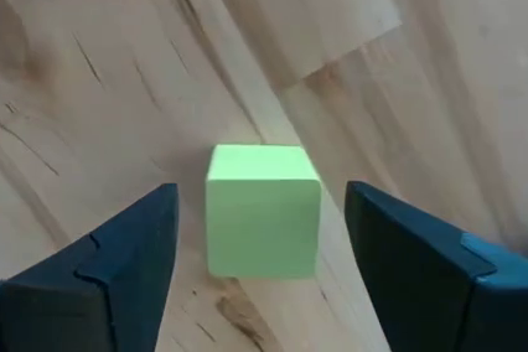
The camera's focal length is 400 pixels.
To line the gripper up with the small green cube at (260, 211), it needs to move 0.2 centimetres left.
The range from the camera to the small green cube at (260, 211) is 10.4 centimetres.
